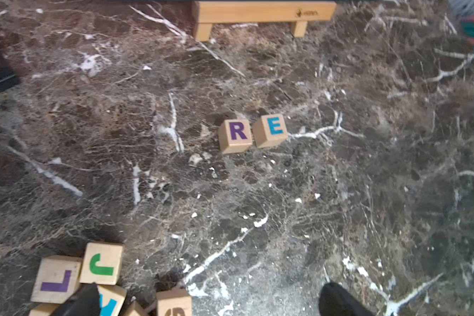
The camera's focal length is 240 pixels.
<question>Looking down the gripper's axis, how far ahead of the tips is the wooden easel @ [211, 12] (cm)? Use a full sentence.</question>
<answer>The forward offset of the wooden easel @ [211, 12] from the gripper's fingertips along the approach axis is 24.9 cm.</answer>
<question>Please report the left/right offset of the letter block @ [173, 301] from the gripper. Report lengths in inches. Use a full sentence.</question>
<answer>The left/right displacement of the letter block @ [173, 301] relative to the tool tip is 1.1 in to the left.</answer>
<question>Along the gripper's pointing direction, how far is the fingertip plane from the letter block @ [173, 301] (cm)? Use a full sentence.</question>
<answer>To be level with the letter block @ [173, 301], the gripper must still advance 7.1 cm.</answer>
